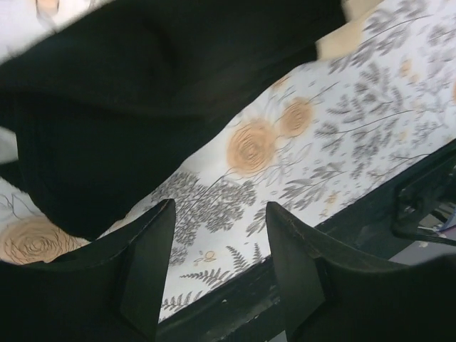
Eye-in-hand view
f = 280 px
What depth does the camera see the black fabric near (121, 95) at?
[a] 7.0 cm
[b] 13.2 cm
[c] 24.9 cm
[d] 3.7 cm
b
How far laterally do the gripper fingers have to travel to be aligned with the black fabric near (121, 95)?
[a] 4.7 cm right
[b] 4.7 cm left
b
